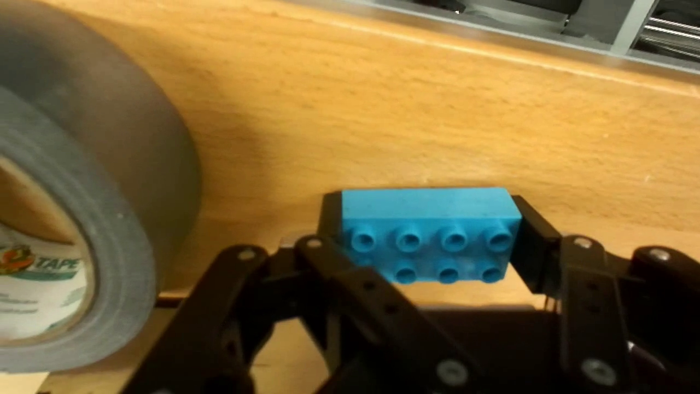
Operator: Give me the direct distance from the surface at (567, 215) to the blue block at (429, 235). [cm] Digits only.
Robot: 6.8
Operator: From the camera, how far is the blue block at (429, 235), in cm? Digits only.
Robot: 14.4
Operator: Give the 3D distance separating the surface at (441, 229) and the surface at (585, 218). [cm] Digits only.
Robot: 7.3
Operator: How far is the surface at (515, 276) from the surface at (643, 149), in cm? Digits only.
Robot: 7.2
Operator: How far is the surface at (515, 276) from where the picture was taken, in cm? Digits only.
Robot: 18.5
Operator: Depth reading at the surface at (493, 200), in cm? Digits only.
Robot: 15.0
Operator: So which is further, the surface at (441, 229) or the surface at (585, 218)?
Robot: surface at (585, 218)
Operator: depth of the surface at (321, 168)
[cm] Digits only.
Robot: 15.4
